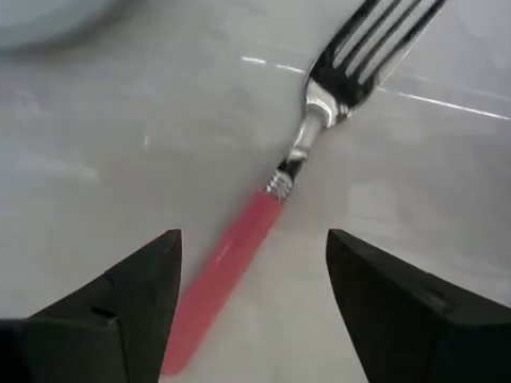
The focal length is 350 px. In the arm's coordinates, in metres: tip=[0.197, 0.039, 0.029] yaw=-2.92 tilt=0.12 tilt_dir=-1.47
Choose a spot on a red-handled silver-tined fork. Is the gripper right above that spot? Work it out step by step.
Red-handled silver-tined fork: at (258, 217)
Where the gripper would land: (252, 213)
Offset right in the image ≈ 0.002 m
Offset up in the image ≈ -0.003 m
Image right, in the arm's axes = (cos(yaw), sin(yaw)) = (cos(-2.92), sin(-2.92)) = (-0.976, -0.220)
Image up, in the arm's axes = (-sin(yaw), cos(yaw)) = (0.220, -0.976)
Move = offset right × image right + offset up × image up = 0.002 × (-0.976, -0.220) + (-0.003) × (0.220, -0.976) = (-0.003, 0.002) m
New position = tip + move = (0.197, 0.039) + (-0.003, 0.002) = (0.194, 0.041) m
Length of the move = √((-0.003)² + 0.002²) = 0.004 m
Lined up (within 0.02 m)? 0.004 < 0.02, so yes
